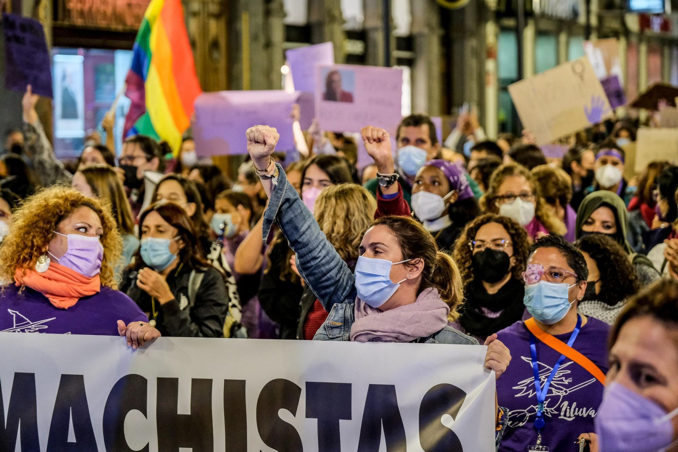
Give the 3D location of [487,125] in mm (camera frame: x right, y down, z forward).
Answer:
(5231, -3557, 31031)

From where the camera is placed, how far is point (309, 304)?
14.2 feet

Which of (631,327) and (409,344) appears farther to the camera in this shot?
(409,344)

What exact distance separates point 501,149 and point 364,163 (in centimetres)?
153

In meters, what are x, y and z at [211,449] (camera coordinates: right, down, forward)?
(-0.50, 0.87, 3.42)

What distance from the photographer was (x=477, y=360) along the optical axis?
3227 mm

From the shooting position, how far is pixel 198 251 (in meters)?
4.99

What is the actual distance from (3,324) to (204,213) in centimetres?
341

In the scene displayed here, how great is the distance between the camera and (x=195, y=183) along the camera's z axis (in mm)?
7293

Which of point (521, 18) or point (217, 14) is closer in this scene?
point (521, 18)

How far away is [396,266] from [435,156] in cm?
328

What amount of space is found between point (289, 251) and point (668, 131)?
543cm

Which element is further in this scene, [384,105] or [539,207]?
[384,105]

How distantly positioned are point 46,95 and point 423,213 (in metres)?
4.14

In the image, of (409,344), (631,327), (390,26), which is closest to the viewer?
(631,327)

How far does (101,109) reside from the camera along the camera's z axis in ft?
67.1

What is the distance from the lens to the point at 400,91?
28.8 ft

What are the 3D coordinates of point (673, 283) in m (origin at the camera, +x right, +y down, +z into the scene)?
(0.78, 0.14, 2.07)

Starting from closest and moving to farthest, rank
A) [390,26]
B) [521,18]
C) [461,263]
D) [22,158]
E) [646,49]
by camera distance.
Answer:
1. [461,263]
2. [22,158]
3. [390,26]
4. [521,18]
5. [646,49]

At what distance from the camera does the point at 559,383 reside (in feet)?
12.0

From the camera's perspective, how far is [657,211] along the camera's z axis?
21.9ft

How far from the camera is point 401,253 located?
3.42m

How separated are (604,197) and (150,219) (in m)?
2.81
